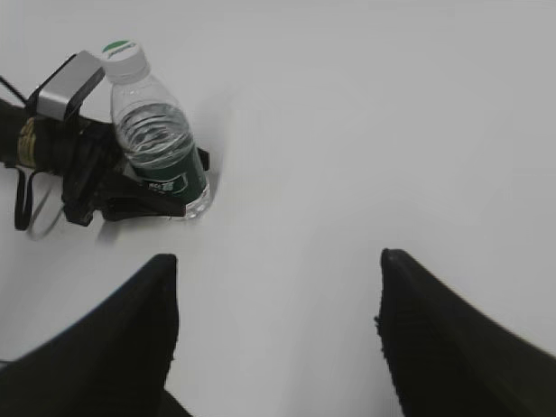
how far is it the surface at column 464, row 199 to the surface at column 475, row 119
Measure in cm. 11.2 cm
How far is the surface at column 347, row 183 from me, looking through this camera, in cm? 44.4 cm
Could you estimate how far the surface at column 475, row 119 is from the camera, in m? 0.481 m
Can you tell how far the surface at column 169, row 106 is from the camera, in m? 0.354 m
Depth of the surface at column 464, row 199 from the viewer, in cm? 42.3 cm
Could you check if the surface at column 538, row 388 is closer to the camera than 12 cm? Yep
